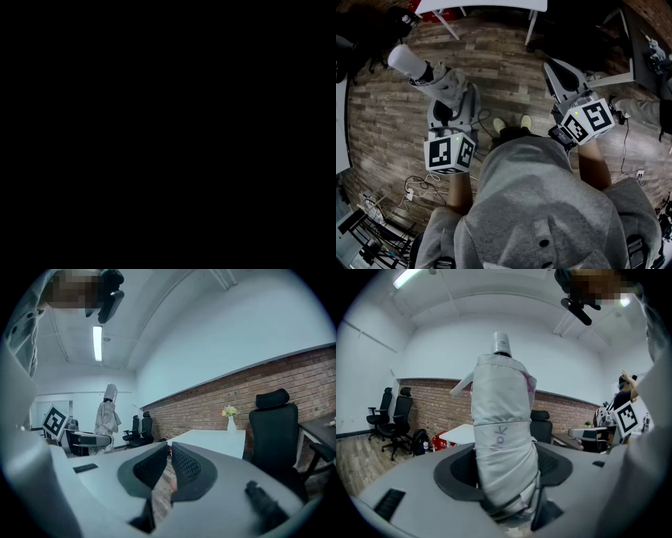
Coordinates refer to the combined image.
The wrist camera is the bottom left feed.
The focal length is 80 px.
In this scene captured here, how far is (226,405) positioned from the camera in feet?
2.892

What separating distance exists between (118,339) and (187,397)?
2.467 meters

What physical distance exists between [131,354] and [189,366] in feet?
7.568

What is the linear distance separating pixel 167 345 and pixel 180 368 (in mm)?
762

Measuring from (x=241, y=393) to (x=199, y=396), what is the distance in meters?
0.586

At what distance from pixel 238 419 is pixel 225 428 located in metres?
0.203

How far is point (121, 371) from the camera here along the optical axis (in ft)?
9.754

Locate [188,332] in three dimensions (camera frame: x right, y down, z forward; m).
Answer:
(0.336, -1.236, 1.075)

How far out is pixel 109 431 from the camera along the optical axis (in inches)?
7.82

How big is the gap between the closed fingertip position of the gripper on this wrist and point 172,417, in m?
1.648

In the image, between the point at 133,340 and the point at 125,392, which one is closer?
the point at 133,340

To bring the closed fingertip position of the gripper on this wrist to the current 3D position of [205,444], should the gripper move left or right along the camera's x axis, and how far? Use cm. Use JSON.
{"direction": "right", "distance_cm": 36.0}

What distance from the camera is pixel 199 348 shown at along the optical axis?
976 mm

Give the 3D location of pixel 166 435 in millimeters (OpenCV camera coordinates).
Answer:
(-66, 805, 1951)

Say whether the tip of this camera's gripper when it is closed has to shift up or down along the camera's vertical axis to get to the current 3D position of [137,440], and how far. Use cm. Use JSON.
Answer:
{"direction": "down", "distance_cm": 96.8}

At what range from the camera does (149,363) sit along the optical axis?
2228 millimetres

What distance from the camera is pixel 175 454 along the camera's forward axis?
9.4 centimetres

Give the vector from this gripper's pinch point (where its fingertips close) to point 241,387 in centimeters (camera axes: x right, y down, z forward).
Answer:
(86.1, -24.7, 62.7)

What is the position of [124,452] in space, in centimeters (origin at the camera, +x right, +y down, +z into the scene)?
(-4.8, 5.3, 7.2)

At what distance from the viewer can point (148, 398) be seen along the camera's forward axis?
2.337m

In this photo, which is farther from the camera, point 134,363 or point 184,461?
point 134,363

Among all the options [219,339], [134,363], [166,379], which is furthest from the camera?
[134,363]

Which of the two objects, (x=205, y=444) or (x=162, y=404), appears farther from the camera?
(x=162, y=404)

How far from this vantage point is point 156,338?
1862 mm

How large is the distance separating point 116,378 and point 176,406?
2.815m

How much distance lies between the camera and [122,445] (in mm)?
2584

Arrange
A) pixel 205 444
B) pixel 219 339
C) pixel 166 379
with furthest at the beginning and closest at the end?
pixel 166 379 > pixel 219 339 > pixel 205 444
